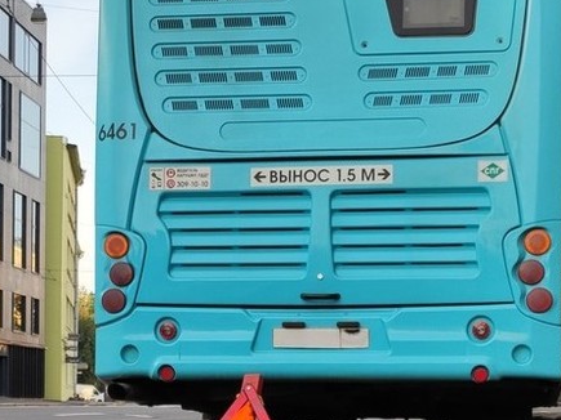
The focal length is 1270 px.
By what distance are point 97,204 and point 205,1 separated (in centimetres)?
154

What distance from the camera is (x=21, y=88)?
62060 mm

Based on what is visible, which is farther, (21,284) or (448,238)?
(21,284)

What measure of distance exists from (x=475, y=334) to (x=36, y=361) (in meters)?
60.3

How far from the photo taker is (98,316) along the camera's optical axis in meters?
8.21

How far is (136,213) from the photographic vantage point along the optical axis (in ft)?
27.1

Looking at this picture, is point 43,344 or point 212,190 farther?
point 43,344

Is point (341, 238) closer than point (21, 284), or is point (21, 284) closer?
point (341, 238)

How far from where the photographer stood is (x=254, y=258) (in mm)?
8155

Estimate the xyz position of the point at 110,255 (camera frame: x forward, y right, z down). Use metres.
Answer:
(8.25, -1.11, 0.30)

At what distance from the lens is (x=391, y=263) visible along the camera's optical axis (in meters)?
8.06

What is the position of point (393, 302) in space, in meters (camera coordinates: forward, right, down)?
(8.02, 0.72, 0.58)

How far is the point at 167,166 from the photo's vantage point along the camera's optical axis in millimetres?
8308

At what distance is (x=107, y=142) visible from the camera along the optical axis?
8.43 m

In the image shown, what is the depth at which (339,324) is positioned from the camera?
8.06 metres

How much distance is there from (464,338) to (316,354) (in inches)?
36.8

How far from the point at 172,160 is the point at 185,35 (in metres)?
0.87

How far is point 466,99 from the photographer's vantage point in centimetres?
820

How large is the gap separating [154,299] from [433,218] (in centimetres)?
187

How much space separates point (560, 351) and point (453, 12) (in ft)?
7.59

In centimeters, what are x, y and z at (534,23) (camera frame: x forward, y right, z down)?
(826, 165, -121)
